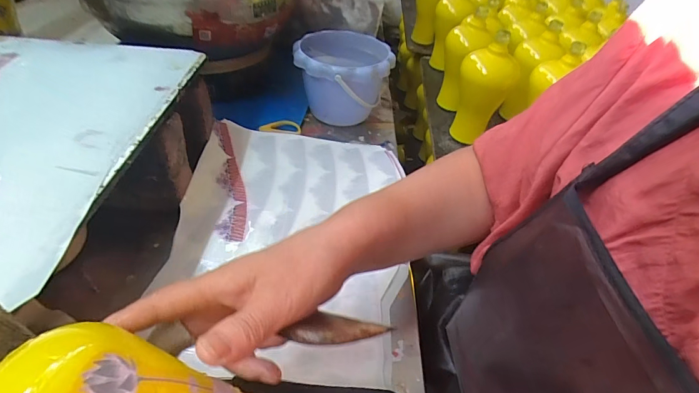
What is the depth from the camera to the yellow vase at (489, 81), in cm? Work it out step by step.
Edge pixels: (508, 49), (449, 132)
True size across the line of sight ≈ 18.7 cm
Size in pixels = √((508 - 449)² + (132 - 49)²) = 102 px
Focal length ≈ 370 px
Depth = focal length × true size / size in pixels = 370 × 18.7 / 102 = 67.8 cm
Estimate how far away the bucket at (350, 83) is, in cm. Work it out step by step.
Edge pixels: (292, 61), (395, 61)
True size across the line of sight ≈ 16.5 cm
Size in pixels = 395 - 292 = 103 px
Depth = focal length × true size / size in pixels = 370 × 16.5 / 103 = 59.3 cm
